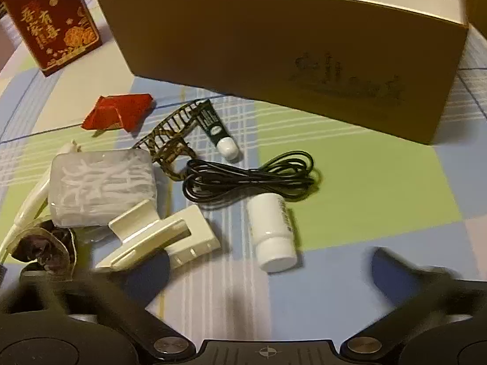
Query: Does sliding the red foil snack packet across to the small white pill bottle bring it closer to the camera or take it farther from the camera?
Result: Closer.
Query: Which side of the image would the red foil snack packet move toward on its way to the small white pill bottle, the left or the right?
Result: Right.
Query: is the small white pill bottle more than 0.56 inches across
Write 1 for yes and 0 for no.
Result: 1
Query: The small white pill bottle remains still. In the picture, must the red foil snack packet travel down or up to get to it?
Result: Down.
